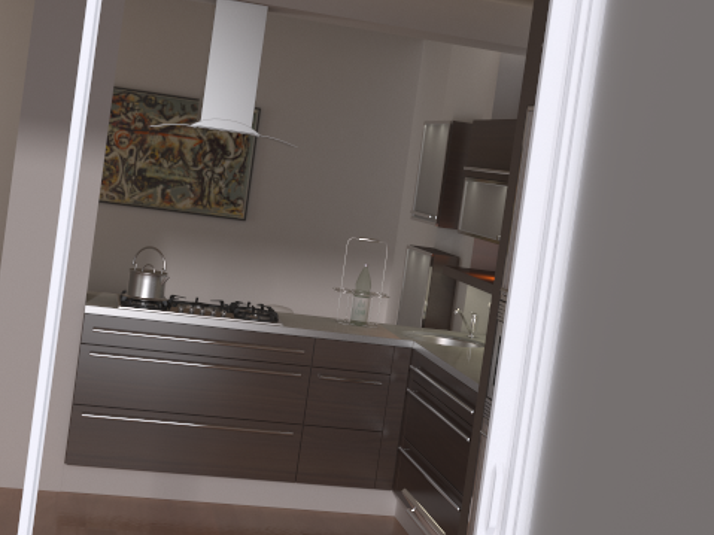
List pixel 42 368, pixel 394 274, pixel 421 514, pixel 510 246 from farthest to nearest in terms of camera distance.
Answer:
pixel 394 274 → pixel 510 246 → pixel 421 514 → pixel 42 368

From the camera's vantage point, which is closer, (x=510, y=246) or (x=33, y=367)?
(x=510, y=246)

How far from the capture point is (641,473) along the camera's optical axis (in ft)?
10.5

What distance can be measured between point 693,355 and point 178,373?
11.8 feet

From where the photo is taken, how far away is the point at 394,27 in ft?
21.4

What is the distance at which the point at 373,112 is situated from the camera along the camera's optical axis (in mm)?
9457

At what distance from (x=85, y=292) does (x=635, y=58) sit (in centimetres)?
380

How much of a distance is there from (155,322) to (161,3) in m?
3.51

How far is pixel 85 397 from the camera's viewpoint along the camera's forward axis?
6271 millimetres

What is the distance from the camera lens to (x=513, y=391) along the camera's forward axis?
10.4 ft

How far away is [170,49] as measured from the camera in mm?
9141

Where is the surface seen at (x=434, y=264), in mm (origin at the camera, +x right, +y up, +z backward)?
(434, 17, -7366)

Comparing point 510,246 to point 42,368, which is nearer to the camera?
point 42,368

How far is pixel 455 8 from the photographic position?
6.50m

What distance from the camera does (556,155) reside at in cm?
311

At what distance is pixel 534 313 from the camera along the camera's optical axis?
124 inches

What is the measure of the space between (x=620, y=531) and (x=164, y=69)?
21.6 ft

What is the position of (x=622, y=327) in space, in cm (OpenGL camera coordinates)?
(63, -14, -314)

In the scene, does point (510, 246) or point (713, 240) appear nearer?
point (713, 240)

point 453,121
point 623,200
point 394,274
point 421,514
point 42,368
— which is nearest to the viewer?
point 42,368

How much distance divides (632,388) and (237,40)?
12.2 feet

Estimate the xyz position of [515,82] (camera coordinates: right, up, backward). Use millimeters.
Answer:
(858, 1003, -7117)

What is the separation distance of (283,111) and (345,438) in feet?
11.3
